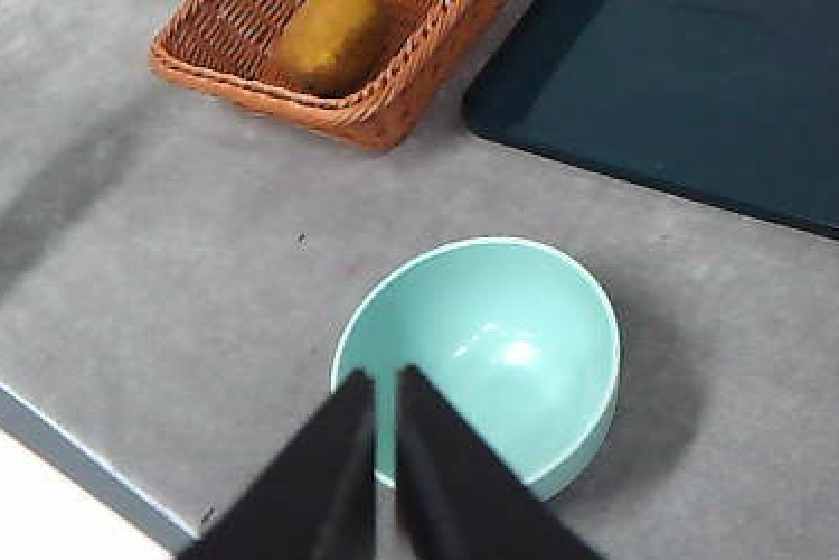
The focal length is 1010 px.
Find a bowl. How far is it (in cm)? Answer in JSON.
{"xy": [504, 319], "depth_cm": 46.2}
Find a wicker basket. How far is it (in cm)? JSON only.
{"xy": [215, 43], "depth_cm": 65.4}
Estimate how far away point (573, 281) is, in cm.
42.3
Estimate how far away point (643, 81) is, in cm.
54.6
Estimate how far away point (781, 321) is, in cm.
43.1
